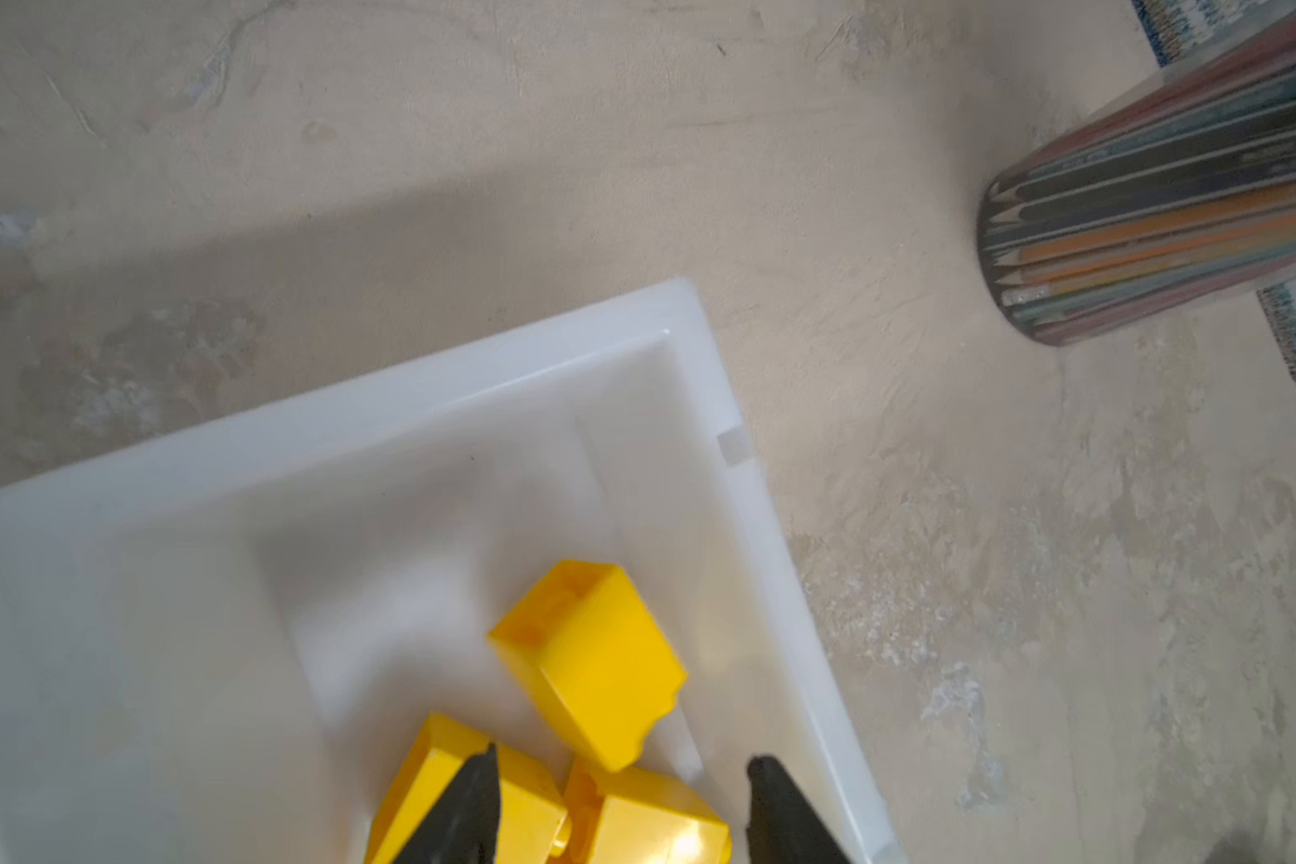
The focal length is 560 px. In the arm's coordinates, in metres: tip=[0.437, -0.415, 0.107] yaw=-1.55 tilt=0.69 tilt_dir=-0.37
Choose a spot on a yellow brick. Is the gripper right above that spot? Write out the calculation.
Yellow brick: at (580, 642)
Going straight down, the gripper lands at: (566, 726)
Offset right in the image ~ 0.002 m
Offset up in the image ~ 0.019 m
Image right, in the arm's axes = (cos(yaw), sin(yaw)) = (cos(-1.55), sin(-1.55)) = (0.021, -1.000)
Image up, in the arm's axes = (-sin(yaw), cos(yaw)) = (1.000, 0.021)
Move = offset right * image right + offset up * image up = 0.002 * (0.021, -1.000) + 0.019 * (1.000, 0.021) = (0.019, -0.002) m
New position = tip + move = (0.437, -0.415) + (0.019, -0.002) = (0.456, -0.417) m
Length of the move = sqrt(0.019**2 + (-0.002)**2) = 0.019 m
Lined up (within 0.02 m)? 0.019 < 0.02, so yes
